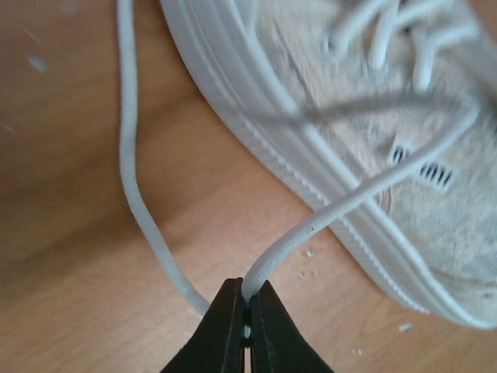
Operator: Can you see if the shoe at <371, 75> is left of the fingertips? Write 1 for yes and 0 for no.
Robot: 0
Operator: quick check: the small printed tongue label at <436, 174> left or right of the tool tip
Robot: Right
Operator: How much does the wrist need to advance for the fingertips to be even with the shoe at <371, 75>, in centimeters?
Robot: 3.4 centimeters
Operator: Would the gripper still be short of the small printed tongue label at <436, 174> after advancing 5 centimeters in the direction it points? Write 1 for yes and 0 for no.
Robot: 0
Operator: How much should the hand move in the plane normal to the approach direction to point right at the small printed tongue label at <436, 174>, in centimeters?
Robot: Right: 6.3 centimeters, up: 3.3 centimeters
